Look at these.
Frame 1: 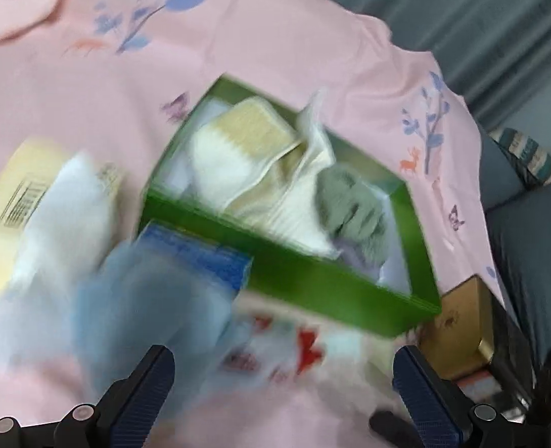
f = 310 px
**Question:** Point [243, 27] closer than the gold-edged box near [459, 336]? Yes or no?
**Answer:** no

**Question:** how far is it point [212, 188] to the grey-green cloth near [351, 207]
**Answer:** 12 cm

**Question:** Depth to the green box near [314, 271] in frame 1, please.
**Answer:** 21 cm

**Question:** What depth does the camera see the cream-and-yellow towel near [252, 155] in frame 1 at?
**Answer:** 28 cm

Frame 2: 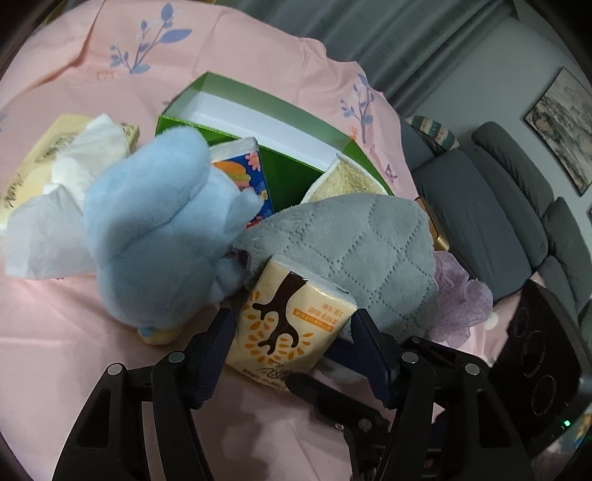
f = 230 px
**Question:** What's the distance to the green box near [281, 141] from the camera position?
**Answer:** 34 cm

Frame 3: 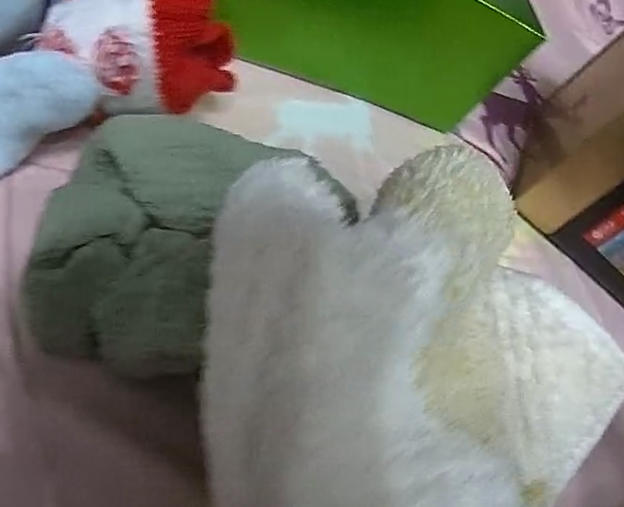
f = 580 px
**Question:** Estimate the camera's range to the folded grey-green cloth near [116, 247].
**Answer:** 15 cm

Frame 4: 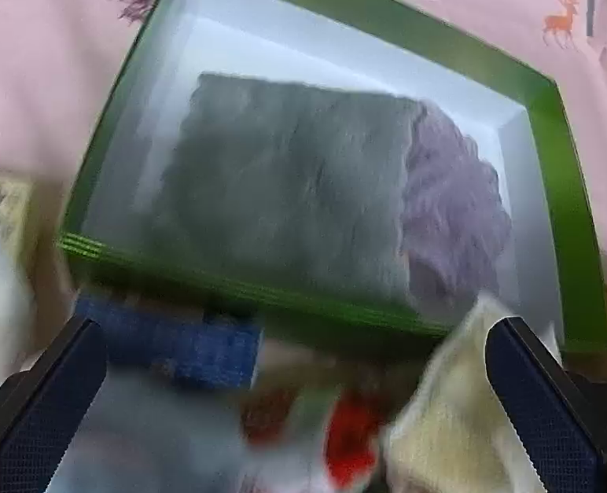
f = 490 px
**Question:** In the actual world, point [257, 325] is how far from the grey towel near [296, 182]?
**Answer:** 8 cm

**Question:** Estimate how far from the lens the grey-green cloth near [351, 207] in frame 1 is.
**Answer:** 26 cm

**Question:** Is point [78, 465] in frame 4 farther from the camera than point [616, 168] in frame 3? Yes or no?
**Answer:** no

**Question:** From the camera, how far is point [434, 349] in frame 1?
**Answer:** 28 cm

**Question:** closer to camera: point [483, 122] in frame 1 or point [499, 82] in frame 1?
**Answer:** point [499, 82] in frame 1

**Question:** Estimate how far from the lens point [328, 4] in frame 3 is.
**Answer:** 22 cm

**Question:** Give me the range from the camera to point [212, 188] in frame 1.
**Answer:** 25 cm

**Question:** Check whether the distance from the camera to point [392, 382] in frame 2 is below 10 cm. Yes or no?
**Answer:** yes

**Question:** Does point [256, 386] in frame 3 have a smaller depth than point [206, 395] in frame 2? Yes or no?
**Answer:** no

